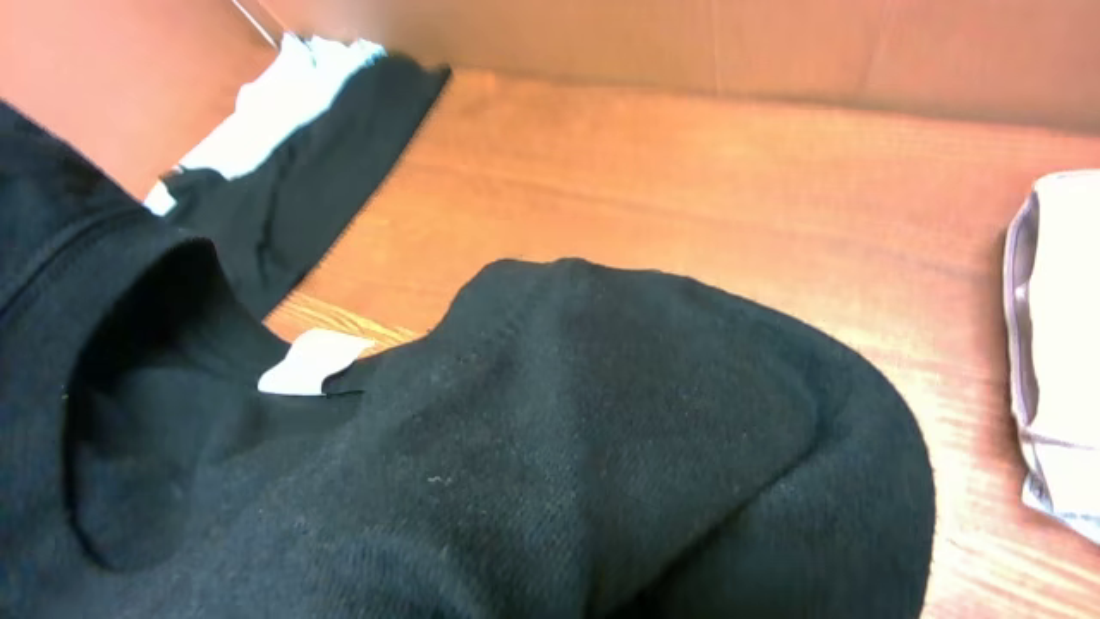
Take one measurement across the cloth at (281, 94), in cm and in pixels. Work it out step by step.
True span: about 27.0 cm
Endpoints: (206, 168), (336, 41)
Apparent span = sqrt((336 - 206)^2 + (168 - 41)^2) = 182 px
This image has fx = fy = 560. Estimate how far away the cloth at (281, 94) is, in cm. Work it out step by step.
Depth = focal length * true span / apparent span = 560 * 27.0 / 182 = 83.1 cm
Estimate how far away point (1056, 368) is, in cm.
35.3
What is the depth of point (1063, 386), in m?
0.347
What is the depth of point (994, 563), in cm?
37.6
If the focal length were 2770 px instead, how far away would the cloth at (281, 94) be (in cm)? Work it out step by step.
Depth = focal length * true span / apparent span = 2770 * 27.0 / 182 = 410.9 cm
